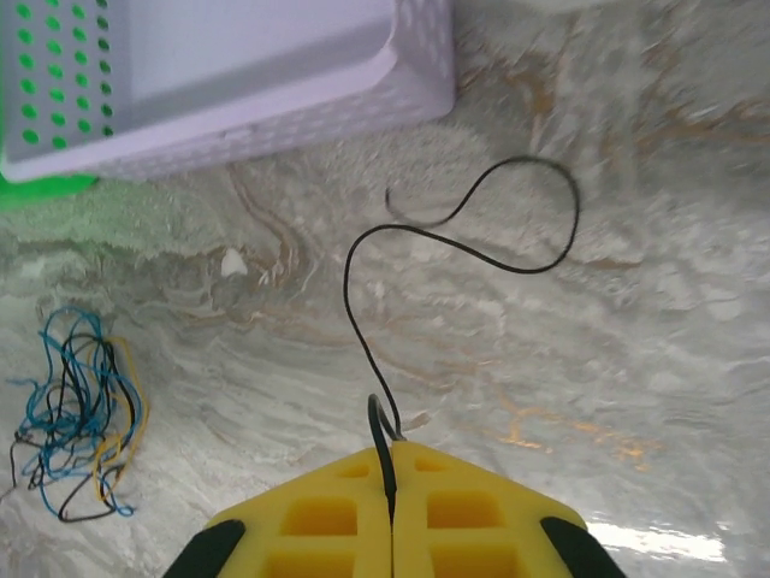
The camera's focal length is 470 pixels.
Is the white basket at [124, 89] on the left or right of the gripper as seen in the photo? left
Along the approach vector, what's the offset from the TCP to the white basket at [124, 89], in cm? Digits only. 28.2
